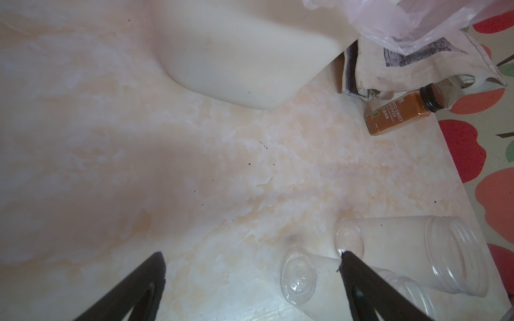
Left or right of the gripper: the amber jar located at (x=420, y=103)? right
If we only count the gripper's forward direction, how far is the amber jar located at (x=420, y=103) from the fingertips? 0.229 meters
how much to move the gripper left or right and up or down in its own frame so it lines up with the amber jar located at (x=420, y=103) right 0.266 meters, then up 0.031 meters
